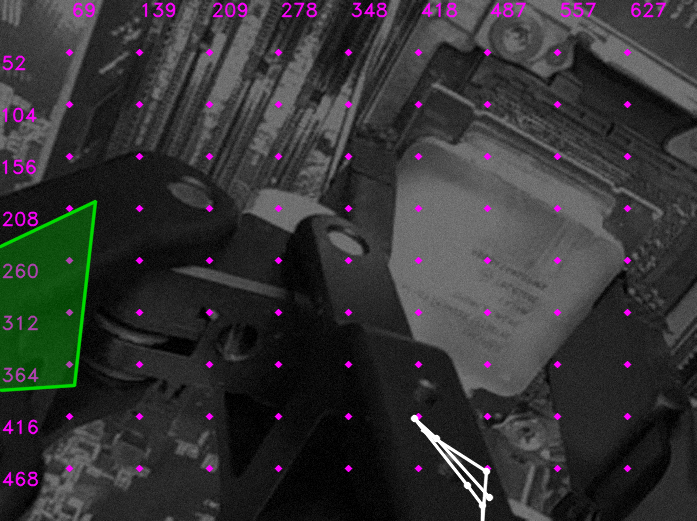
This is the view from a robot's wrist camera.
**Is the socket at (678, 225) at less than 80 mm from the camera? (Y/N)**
N

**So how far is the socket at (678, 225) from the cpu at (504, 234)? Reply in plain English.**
approx 37 mm

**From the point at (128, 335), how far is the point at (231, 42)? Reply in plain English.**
Straight line: 68 mm.

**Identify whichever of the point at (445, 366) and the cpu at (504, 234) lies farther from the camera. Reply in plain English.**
I'd go with the cpu at (504, 234).

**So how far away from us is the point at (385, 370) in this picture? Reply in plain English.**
That's 84 mm.

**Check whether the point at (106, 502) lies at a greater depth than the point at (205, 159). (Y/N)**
Y

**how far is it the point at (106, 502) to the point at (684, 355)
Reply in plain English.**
They're about 140 mm apart.

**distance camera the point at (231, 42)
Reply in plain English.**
Roughly 153 mm.

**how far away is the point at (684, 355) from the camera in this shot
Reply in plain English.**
I'd say 173 mm.

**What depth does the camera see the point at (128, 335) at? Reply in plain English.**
It's roughly 102 mm from the lens.

